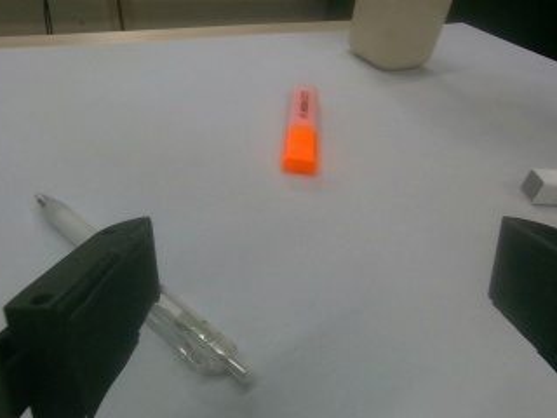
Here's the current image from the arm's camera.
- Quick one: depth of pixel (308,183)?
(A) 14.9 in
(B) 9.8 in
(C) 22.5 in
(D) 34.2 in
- (B)
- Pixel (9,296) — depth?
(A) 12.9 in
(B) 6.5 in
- (B)
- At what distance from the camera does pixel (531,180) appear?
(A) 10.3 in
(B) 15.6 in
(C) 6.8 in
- (A)
